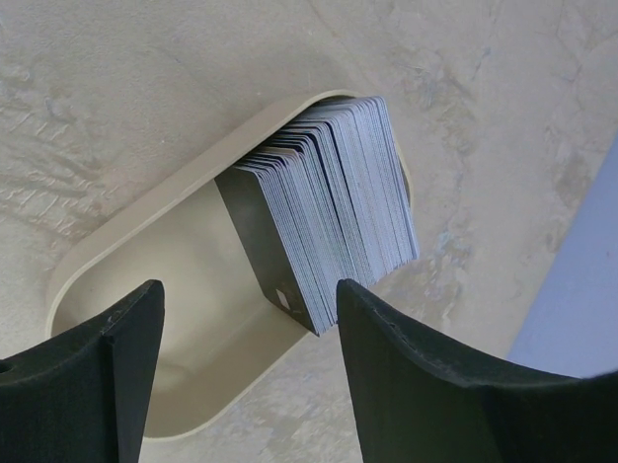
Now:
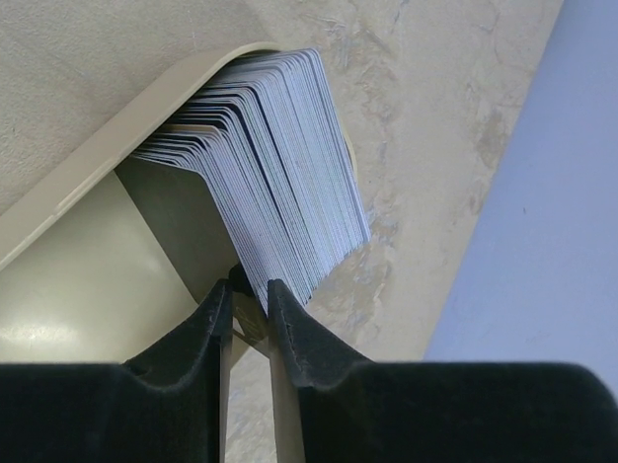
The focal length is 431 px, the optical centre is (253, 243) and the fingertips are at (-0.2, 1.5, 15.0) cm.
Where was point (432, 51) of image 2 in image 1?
[511, 97]
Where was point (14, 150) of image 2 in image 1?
[177, 149]
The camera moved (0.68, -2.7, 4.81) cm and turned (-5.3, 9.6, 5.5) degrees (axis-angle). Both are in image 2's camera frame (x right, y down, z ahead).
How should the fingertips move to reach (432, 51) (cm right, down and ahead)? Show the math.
Same point in image 1: (511, 97)
Lens distortion: small, but there's too little parallax to triangulate reliably
Depth by eye ≈ 27.7 cm
Right of the camera ≈ 11.7 cm
Down from the camera ≈ -12.5 cm
Offset = (right, down, depth) − fingertips = (11.7, -12.5, 27.7) − (-0.2, 1.5, 15.0) = (11.9, -14.0, 12.7) cm
If I closed now, would that point be between the fingertips? no
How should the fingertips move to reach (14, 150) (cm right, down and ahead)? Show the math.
Same point in image 1: (177, 149)
Lens distortion: small
Corrected for the turn = (177, 149) rotated by (5.3, -9.6, -5.5) degrees = (85, 113)
Shift in x = 85 − 14 = 71 px
Pixels from centre = 85 − 253 = -168 px
Depth = (focal length × move right − pixels from centre × move ahead) / shift = (431 × 0.68 − (-168) × 4.81) / 71 = (293.08 − (-808.08)) / 71 = 1101.16 / 71 = 15.5 cm
Right of the camera = (x − centre x) × depth / focal length = (14 − 253) × 15.5 / 431 = -8.6 cm
Down from the camera = (y − centre y) × depth / focal length = (150 − 243) × 15.5 / 431 = -3.3 cm
Offset = (right, down, depth) − fingertips = (-8.6, -3.3, 15.5) − (-0.2, 1.5, 15.0) = (-8.4, -4.8, 0.5) cm
If I closed now, would that point be between the fingertips? no
